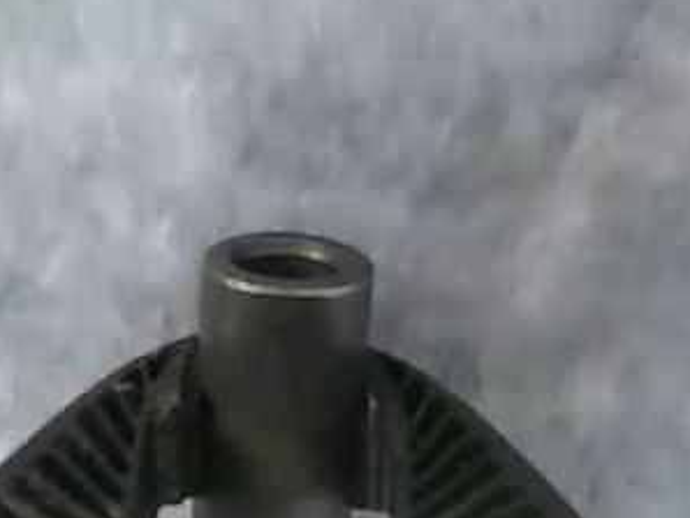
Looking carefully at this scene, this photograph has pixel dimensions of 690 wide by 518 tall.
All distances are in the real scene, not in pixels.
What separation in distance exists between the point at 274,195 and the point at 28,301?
0.033 meters

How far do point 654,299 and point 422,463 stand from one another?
0.130 ft

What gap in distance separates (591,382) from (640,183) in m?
0.026

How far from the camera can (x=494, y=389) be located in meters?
0.131

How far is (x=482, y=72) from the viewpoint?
0.399 ft

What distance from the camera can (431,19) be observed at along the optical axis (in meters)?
0.120

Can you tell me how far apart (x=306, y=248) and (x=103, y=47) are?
0.109 ft

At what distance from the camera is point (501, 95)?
122 mm

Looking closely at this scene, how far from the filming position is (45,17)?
119 mm

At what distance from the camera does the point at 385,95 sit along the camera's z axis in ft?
0.400

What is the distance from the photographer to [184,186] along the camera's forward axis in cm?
12.4

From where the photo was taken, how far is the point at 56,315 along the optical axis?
127mm

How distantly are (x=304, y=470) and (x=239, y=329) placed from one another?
0.018m

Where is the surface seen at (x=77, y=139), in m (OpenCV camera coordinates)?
(-0.032, -0.014, 0.123)

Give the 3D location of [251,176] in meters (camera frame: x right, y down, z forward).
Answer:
(-0.011, -0.010, 0.124)

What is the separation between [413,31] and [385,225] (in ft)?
0.077

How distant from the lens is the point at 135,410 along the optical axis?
0.112 m

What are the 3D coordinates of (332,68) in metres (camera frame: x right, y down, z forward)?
(-0.001, -0.022, 0.121)
